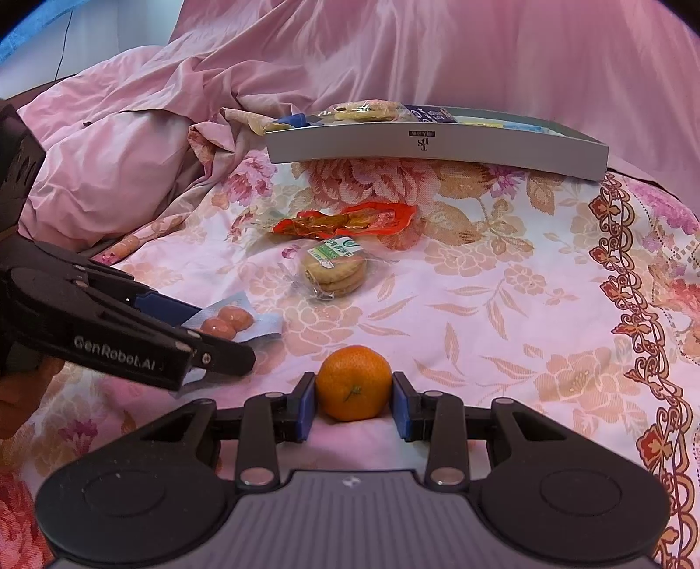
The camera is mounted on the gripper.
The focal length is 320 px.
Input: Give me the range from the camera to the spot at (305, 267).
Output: 9.3 in
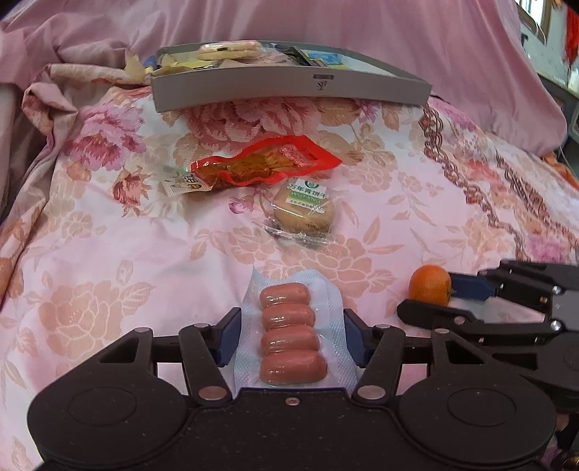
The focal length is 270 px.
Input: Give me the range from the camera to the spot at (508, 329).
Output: 4.1 in
